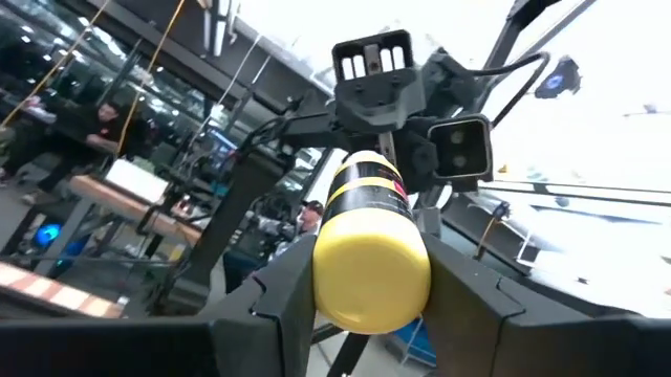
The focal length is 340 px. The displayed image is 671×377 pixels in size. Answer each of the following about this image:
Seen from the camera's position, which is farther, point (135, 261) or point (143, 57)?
point (143, 57)

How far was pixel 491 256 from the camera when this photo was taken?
5.040m

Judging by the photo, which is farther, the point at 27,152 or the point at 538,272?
the point at 538,272

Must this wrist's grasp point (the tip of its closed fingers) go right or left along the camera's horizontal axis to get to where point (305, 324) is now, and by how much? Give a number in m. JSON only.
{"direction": "left", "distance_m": 0.018}

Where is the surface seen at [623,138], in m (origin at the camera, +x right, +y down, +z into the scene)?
(1.891, -0.351, 2.220)

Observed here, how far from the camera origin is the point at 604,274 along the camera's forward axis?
4072 millimetres

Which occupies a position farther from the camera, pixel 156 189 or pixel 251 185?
pixel 156 189

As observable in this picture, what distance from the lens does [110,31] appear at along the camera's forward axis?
3787 millimetres

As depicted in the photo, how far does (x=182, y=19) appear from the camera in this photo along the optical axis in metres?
3.900

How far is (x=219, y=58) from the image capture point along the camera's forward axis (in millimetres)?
3955

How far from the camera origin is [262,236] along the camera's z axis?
249.4cm

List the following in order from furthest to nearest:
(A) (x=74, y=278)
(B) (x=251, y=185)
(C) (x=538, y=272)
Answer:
(C) (x=538, y=272), (A) (x=74, y=278), (B) (x=251, y=185)

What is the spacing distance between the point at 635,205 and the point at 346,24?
2.751 metres

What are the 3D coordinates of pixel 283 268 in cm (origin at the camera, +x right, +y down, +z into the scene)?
(-1.2, 1.8, 7.8)

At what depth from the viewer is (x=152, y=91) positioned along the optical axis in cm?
384.7

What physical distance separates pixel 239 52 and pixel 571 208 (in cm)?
423.1

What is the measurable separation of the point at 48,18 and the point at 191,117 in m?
1.819

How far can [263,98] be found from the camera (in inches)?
161.70

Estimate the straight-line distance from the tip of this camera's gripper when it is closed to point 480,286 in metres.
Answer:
0.044

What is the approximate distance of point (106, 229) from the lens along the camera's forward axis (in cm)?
232.0

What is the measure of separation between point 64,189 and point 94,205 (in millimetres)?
2117

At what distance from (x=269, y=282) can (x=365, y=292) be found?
2.8 cm

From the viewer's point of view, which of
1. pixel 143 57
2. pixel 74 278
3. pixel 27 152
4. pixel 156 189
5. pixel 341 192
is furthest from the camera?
pixel 143 57

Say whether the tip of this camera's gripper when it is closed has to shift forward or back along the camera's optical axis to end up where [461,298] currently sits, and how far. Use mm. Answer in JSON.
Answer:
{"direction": "back", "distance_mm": 38}

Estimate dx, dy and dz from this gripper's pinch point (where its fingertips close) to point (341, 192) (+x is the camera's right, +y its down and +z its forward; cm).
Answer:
(-0.9, -1.9, 0.6)

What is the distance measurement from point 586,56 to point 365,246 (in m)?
2.582

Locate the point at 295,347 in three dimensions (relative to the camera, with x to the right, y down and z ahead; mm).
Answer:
(-9, 33, 71)
